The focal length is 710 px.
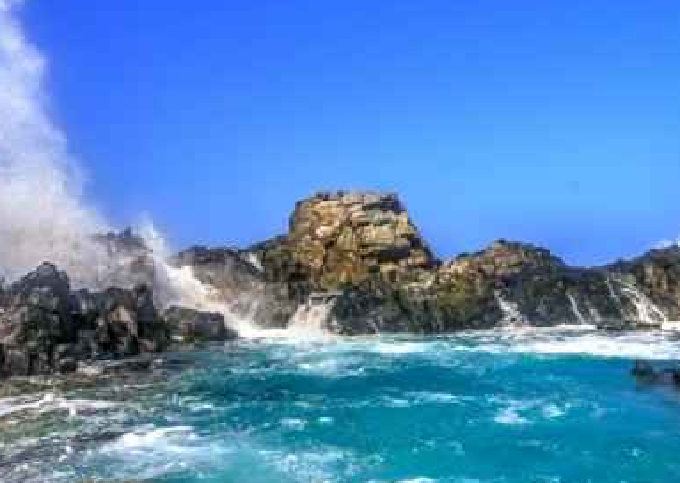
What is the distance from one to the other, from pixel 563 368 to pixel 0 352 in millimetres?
26842

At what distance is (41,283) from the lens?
1662 inches

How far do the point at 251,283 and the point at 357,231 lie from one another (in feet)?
34.7

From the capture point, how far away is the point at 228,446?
20770mm

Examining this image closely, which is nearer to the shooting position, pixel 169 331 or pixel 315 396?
pixel 315 396

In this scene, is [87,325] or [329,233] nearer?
[87,325]

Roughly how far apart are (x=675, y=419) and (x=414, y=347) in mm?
22888

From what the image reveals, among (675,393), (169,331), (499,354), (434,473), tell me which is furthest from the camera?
(169,331)

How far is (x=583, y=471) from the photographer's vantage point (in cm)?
1759

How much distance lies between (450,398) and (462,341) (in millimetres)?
18207

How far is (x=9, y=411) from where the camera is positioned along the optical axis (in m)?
26.3

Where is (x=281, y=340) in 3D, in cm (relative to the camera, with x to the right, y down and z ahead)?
(-404, 699, 4973)

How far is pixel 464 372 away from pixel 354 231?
102ft

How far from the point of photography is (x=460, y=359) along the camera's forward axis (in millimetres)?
37887

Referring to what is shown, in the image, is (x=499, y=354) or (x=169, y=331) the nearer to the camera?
(x=499, y=354)

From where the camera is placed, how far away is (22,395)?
2957 cm

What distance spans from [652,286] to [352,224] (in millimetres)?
25749

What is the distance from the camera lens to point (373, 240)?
62.9 m

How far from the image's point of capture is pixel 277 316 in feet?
185

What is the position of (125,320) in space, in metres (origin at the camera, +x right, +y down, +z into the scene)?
(-12.58, 4.77, 42.54)

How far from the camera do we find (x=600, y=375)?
30.9m

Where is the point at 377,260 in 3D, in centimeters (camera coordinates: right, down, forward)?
(335, 177, 6268)

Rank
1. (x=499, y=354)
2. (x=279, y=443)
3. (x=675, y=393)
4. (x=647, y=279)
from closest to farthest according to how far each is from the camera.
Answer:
1. (x=279, y=443)
2. (x=675, y=393)
3. (x=499, y=354)
4. (x=647, y=279)
